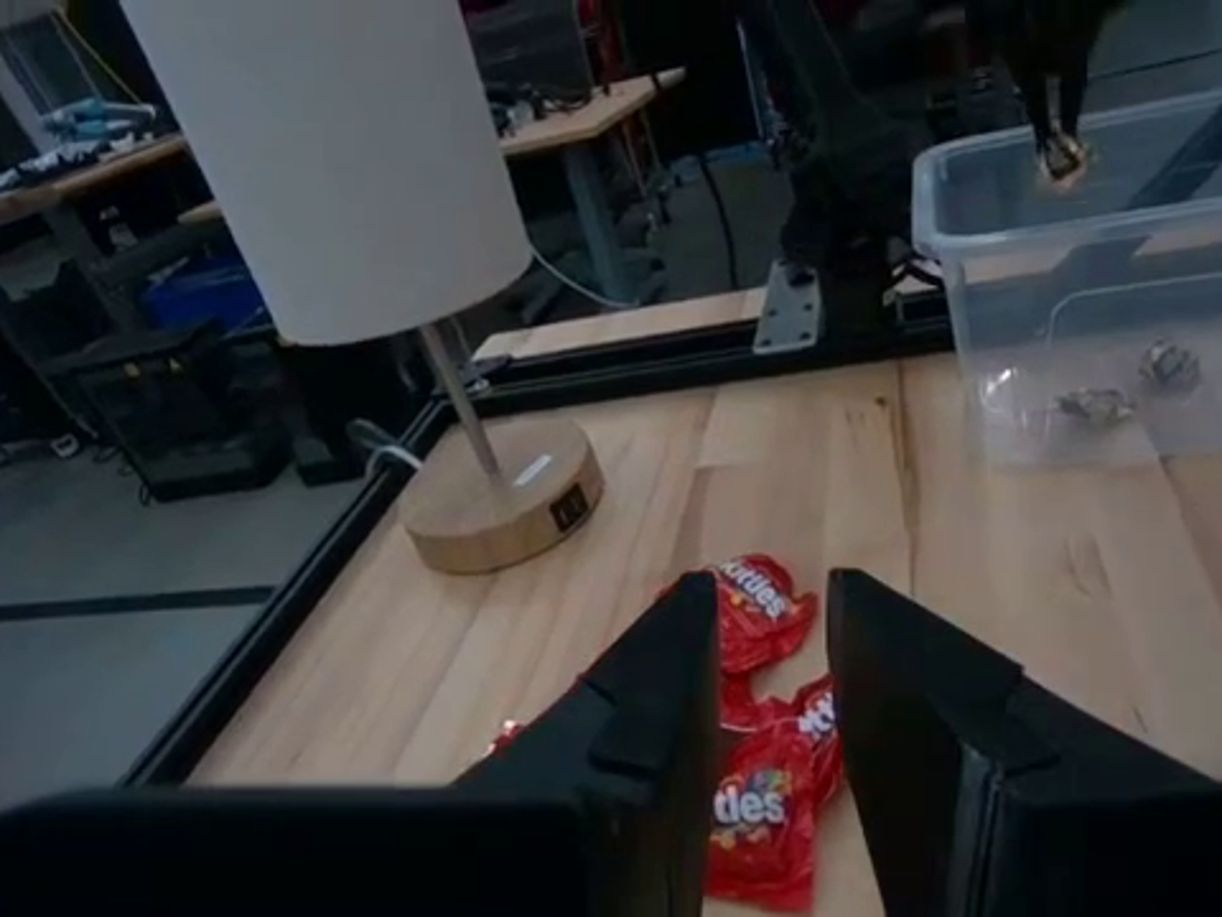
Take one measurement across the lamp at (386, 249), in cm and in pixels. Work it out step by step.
Actual span ≈ 14.8 cm
Edges: (267, 307), (510, 190)
Span in pixels = √((510 - 267)² + (307 - 190)²) = 270 px
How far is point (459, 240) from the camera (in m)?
0.442
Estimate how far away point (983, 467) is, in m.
0.492
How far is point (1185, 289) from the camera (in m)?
0.396
